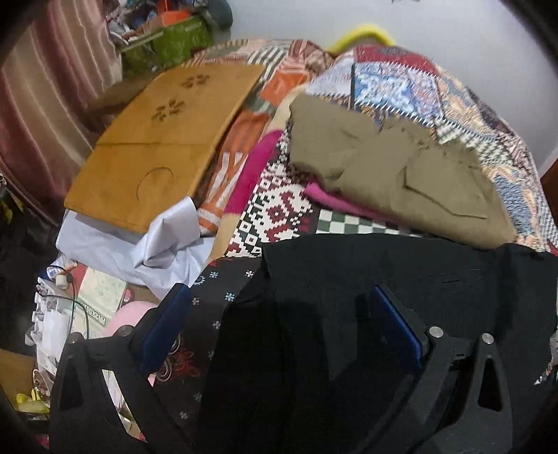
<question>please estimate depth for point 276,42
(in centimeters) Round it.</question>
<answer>I'd say 59 centimeters.</answer>
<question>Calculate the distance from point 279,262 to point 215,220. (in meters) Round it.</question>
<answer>0.18 meters or so.</answer>
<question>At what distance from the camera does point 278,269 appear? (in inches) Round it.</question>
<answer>That's 6 inches.</answer>
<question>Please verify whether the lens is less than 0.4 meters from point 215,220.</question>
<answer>yes</answer>
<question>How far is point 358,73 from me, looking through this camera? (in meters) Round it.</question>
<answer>Around 0.38 meters.</answer>
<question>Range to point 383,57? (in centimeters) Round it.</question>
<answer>Roughly 39 centimeters from the viewpoint.</answer>
